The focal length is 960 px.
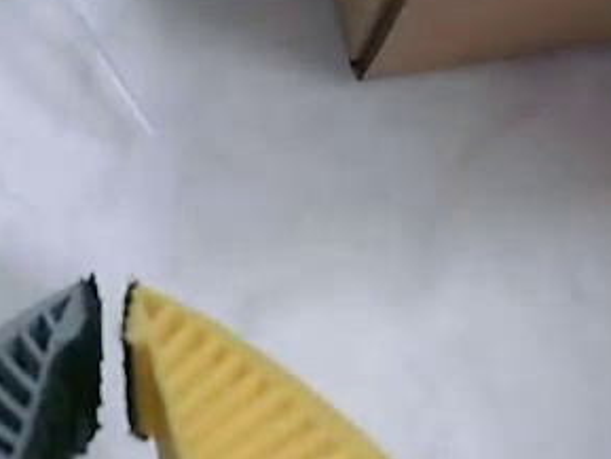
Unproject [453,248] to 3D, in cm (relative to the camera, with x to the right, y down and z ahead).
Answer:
(2.3, 0.3, 15.8)

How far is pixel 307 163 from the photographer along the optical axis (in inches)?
6.20

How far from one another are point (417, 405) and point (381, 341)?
0.01m

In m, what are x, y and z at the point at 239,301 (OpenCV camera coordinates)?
(-0.010, 0.011, 0.155)

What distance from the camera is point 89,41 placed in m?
0.15

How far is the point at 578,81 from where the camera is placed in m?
0.16

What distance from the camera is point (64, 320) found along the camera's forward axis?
0.12 metres

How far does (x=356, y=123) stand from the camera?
0.16 metres

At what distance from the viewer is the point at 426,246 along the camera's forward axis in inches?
6.21

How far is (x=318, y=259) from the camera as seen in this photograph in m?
0.16

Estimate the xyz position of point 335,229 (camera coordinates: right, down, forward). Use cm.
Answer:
(0.5, 0.0, 15.7)

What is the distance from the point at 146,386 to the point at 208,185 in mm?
45

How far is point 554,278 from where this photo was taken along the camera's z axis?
6.25 inches

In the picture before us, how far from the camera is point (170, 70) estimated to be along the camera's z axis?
155mm

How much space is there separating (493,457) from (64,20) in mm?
96

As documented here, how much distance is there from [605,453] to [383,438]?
33 millimetres

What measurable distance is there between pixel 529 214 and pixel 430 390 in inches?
1.23

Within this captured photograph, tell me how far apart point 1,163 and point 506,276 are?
8.2 centimetres
